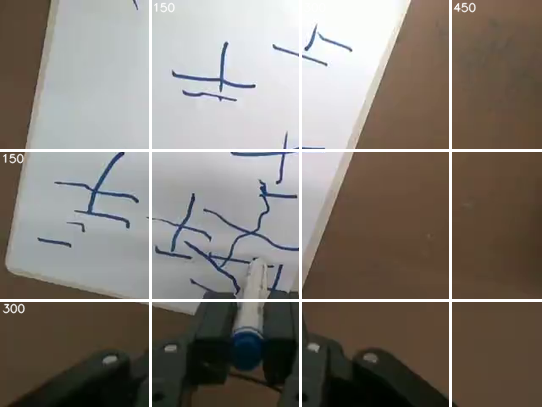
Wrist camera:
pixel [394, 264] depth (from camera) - 28 centimeters
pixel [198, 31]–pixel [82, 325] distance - 24 centimeters
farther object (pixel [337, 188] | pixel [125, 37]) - Pixel [337, 188]
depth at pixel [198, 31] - 22 centimeters
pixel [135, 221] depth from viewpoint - 24 centimeters
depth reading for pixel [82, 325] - 26 centimeters
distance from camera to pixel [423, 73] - 24 centimeters
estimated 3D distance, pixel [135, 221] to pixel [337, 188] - 16 centimeters
